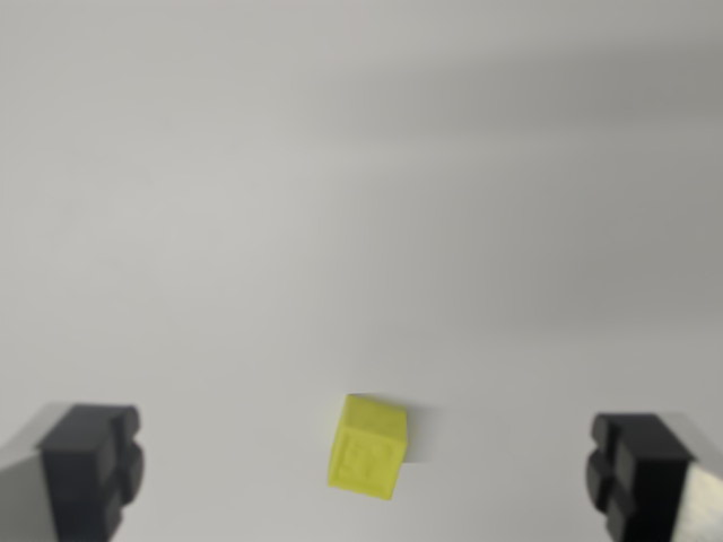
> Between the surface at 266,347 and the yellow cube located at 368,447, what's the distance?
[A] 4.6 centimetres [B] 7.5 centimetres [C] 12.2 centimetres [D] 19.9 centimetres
[C] 12.2 centimetres
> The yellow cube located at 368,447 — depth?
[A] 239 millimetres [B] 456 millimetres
[B] 456 millimetres
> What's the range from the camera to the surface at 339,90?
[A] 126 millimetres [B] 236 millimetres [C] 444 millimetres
[C] 444 millimetres
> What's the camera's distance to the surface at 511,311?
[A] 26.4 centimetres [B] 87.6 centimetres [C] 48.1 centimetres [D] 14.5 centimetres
[C] 48.1 centimetres
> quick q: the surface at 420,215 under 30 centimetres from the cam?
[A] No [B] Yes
[A] No
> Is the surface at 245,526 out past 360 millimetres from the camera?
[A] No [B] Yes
[B] Yes
